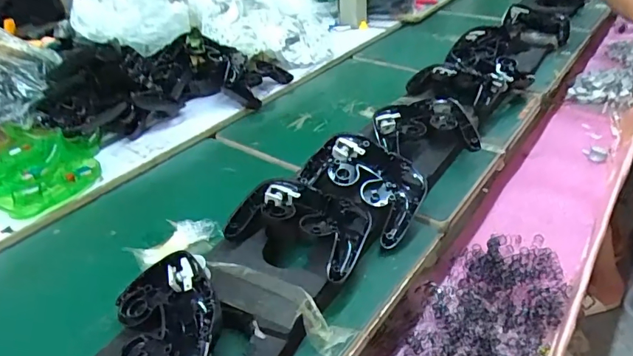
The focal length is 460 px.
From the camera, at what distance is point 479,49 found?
832mm

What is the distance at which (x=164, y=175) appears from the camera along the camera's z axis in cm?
63.7

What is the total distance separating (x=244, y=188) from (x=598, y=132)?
683 mm

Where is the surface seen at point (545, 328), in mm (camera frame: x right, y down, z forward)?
(255, 167, 508)

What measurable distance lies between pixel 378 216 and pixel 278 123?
0.32 m

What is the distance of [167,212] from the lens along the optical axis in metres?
0.57

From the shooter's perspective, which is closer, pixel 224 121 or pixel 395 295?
pixel 395 295

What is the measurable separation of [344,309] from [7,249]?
1.352 feet

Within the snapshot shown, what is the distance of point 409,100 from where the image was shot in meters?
0.74

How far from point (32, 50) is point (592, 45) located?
1.28 metres

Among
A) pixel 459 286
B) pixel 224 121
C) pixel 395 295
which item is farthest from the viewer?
pixel 224 121

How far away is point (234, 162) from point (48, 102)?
31.8 centimetres

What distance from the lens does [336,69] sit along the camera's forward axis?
95.7 centimetres

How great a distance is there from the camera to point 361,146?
545mm

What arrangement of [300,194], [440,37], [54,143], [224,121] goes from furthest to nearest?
[440,37]
[224,121]
[54,143]
[300,194]

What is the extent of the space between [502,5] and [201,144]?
112.7 cm

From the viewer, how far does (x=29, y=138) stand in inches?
26.17

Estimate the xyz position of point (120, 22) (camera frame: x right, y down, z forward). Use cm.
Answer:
(-33.6, -26.6, 78.2)

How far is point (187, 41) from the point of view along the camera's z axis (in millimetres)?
861

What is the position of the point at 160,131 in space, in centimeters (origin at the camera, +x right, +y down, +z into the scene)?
(-25.3, -7.5, 73.9)

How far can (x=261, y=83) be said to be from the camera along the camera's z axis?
0.85 m

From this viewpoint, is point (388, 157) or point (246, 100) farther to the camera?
point (246, 100)

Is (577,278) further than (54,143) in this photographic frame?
No
